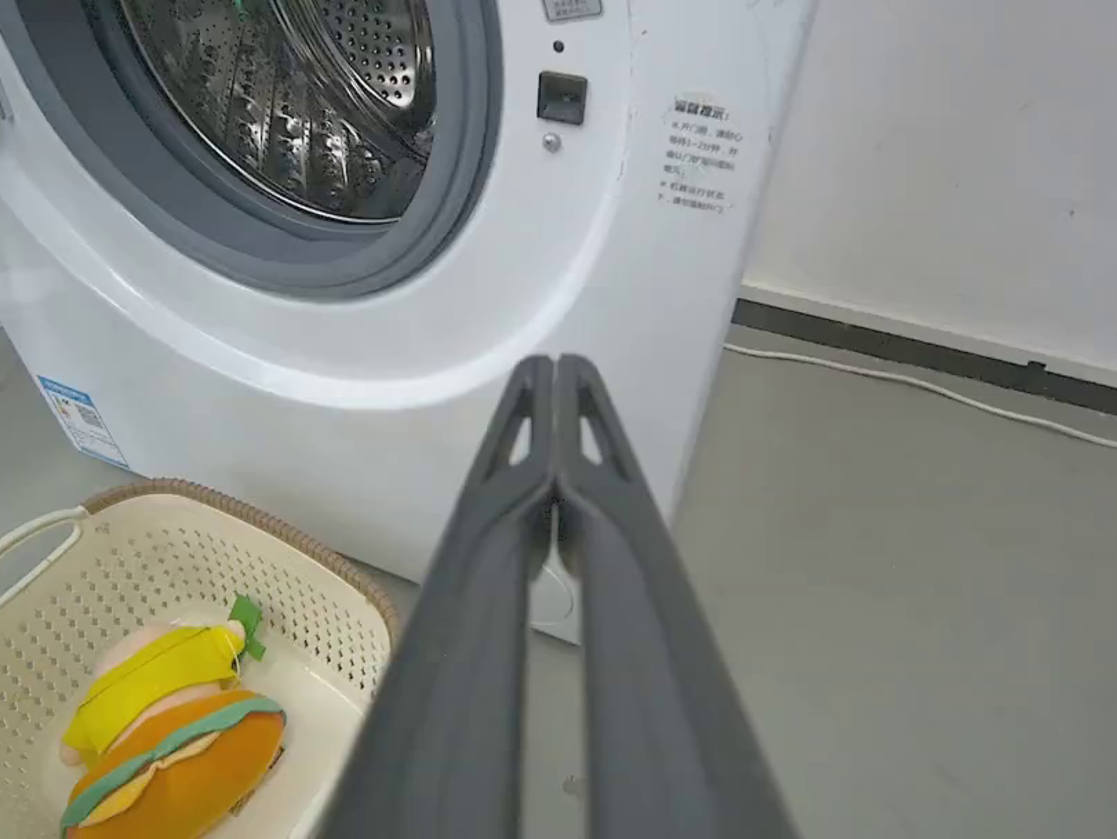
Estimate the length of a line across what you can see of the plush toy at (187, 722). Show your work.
True span ~ 15.5 cm
Edge pixels: (72, 722), (284, 722)
Span in the image = 284 - 72 = 212 px
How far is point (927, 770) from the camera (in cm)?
52.5
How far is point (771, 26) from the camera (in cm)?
24.5
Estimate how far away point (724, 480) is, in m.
0.74
